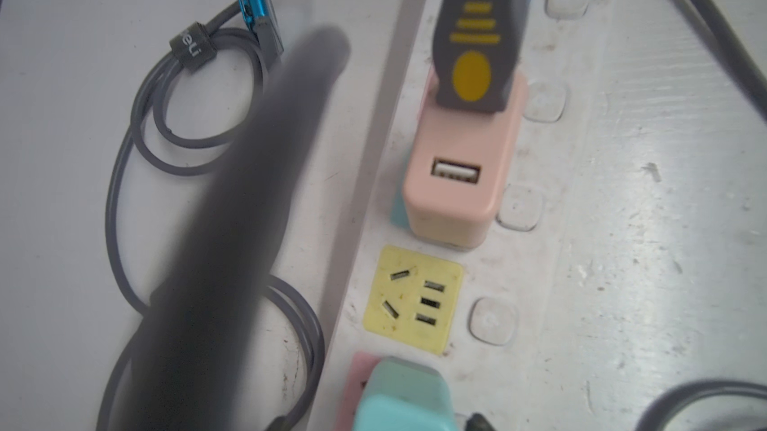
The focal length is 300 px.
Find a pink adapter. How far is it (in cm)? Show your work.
Position in the image: (462, 154)
Endpoints: (414, 140), (510, 164)
Apparent size = √((510 - 414)² + (164 - 140)²) = 99 px
Physical size ≈ 2.9 cm
Depth = focal length · physical size / apparent size = 300 · 2.9 / 99 = 8.8 cm
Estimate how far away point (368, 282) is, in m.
0.13
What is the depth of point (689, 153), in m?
0.13
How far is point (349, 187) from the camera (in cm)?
16.8
